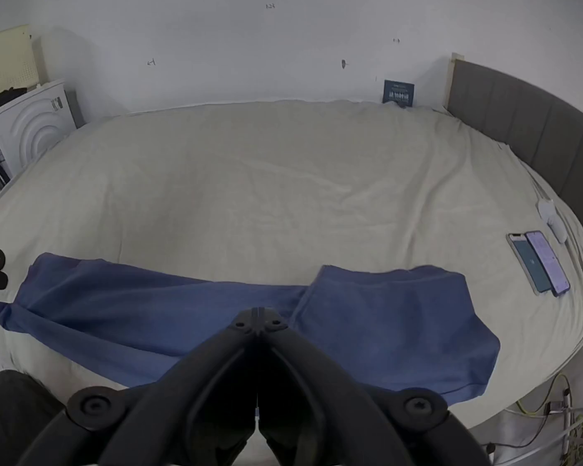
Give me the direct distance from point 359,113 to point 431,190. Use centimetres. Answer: Around 50.4 centimeters.
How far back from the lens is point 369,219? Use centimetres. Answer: Around 38.2 centimeters.
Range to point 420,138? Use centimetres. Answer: Around 63.7 centimeters.
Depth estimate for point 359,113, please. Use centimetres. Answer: Around 79.3 centimeters.
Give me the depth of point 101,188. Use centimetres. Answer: Around 42.6 centimeters.
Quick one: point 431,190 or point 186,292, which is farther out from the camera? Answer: Point 431,190.
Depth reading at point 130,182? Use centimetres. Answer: Around 44.1 centimeters.
